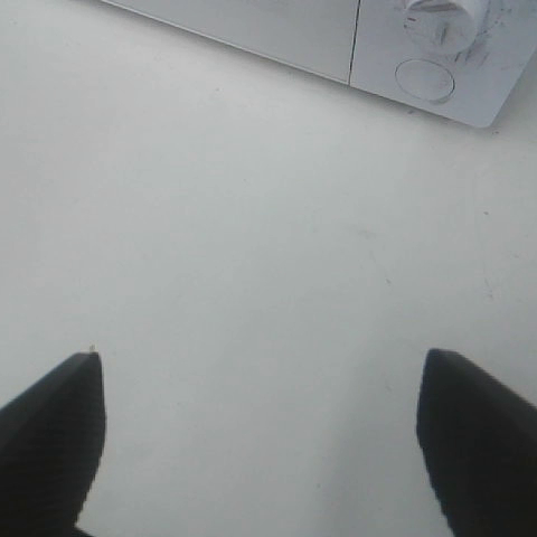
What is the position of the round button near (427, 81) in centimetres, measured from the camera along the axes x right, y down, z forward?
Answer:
(10.1, -10.0, 33.7)
